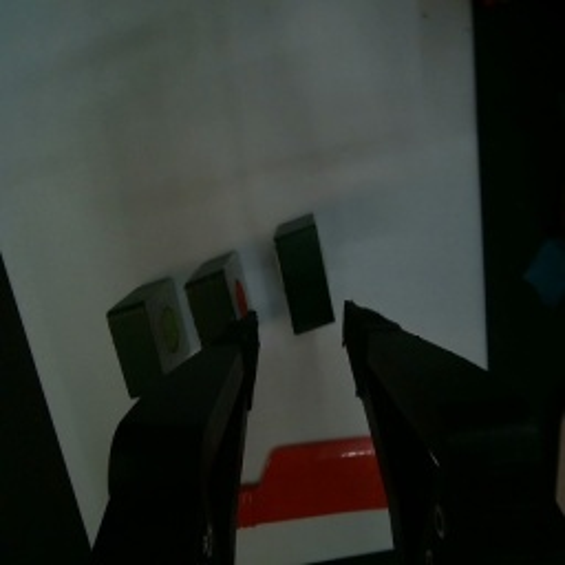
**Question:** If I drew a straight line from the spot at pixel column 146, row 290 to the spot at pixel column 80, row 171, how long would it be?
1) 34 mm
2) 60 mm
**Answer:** 2)

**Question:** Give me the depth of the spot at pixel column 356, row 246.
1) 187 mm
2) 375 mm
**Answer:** 1)

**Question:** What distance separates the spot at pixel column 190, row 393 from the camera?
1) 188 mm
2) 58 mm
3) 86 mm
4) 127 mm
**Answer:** 3)

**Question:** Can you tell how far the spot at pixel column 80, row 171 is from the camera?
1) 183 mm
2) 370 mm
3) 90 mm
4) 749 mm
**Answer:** 1)

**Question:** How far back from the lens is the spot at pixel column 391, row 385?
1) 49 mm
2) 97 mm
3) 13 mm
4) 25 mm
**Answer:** 2)

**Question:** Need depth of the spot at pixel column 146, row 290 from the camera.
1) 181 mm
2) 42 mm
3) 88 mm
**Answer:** 1)

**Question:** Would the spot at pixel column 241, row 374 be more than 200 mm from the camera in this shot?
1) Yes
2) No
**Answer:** 2)

